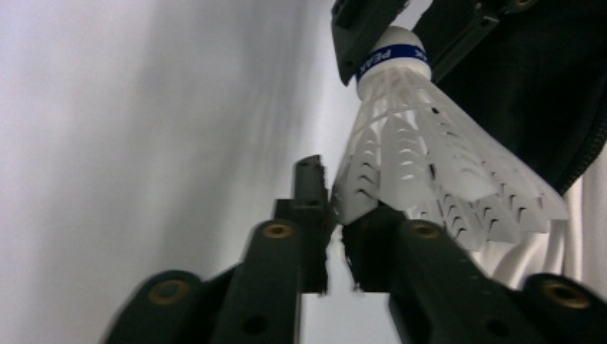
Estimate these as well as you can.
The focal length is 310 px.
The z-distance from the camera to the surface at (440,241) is 7.1 cm.
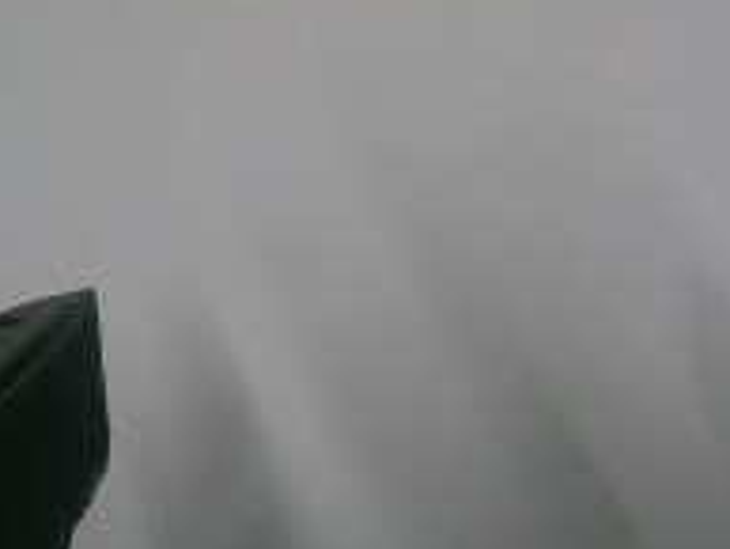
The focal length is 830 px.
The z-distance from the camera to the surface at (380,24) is 17.7 cm.
